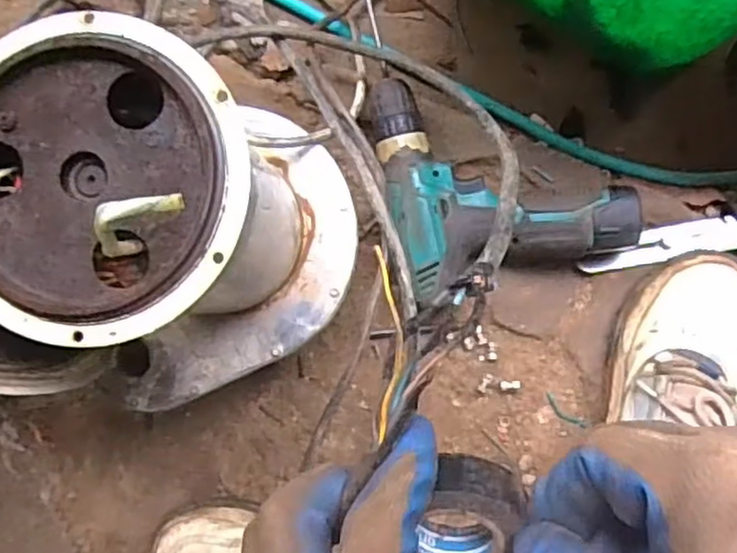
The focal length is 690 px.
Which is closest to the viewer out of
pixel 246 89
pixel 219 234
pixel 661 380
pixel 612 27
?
pixel 219 234

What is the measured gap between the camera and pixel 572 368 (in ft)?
1.925

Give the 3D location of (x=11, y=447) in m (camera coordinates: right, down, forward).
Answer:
(-0.329, 0.158, 0.633)

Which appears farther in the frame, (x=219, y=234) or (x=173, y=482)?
(x=173, y=482)

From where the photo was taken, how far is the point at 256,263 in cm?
51.2

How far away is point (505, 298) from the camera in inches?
23.10

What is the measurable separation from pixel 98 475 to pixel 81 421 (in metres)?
0.053

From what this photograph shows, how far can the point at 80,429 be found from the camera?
0.638m

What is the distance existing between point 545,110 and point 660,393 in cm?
30.0

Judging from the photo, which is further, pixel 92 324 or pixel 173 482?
pixel 173 482

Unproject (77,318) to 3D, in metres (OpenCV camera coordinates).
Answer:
(-0.125, 0.018, 0.295)

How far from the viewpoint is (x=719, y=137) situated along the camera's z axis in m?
0.624

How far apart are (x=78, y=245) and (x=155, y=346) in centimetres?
23.2

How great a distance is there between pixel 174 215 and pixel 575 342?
395 millimetres

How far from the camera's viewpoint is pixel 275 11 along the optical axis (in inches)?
26.67

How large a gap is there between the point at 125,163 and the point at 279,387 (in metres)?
0.355

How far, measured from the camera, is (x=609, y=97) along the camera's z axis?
0.642 m

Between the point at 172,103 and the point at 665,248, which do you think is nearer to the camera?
the point at 172,103

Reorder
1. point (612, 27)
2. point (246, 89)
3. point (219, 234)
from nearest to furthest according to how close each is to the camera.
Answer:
point (219, 234) < point (612, 27) < point (246, 89)

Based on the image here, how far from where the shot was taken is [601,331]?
1.894 feet

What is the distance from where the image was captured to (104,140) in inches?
11.84

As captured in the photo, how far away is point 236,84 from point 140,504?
0.394 meters

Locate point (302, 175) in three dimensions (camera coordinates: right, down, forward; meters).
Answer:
(-0.051, -0.077, 0.526)
